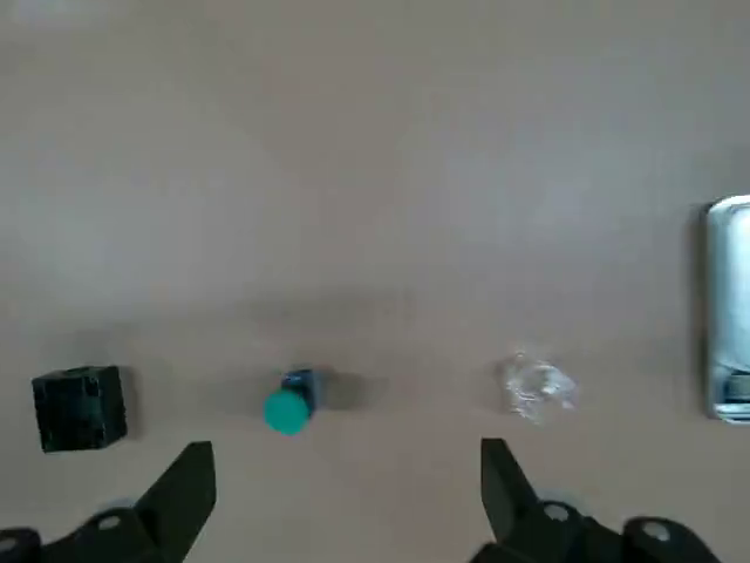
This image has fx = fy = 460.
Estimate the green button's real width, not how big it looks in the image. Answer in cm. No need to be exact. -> Approximately 4 cm
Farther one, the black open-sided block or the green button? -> The black open-sided block
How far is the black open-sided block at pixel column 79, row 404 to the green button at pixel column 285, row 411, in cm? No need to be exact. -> Approximately 23 cm
